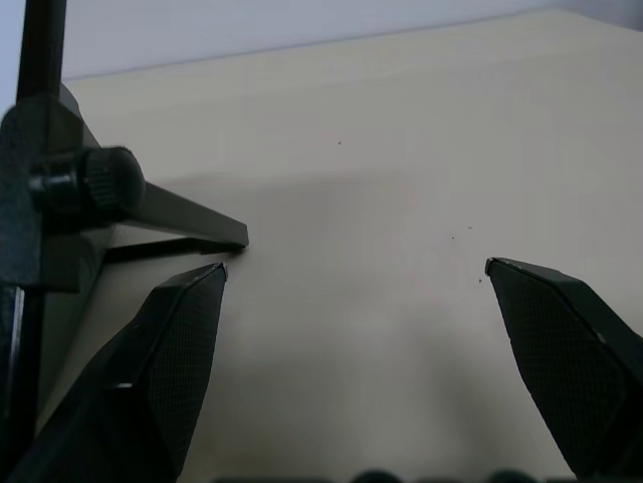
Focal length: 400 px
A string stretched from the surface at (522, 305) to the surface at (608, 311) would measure 0.019m.
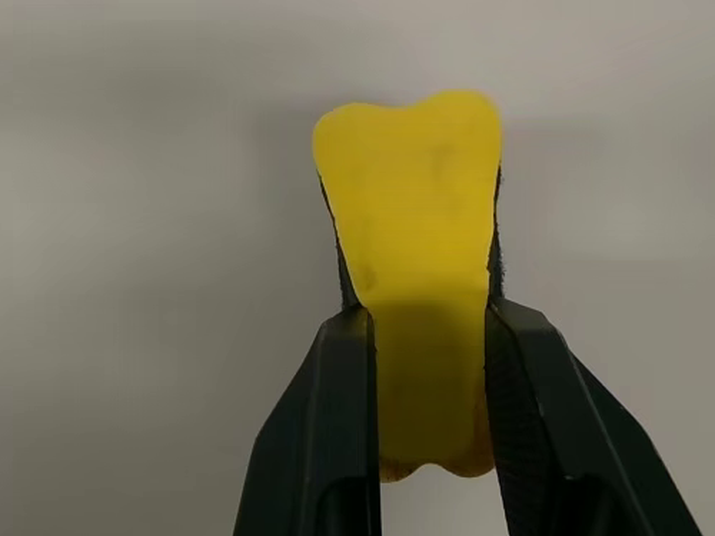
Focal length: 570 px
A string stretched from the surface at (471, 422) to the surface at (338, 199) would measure 0.043m.
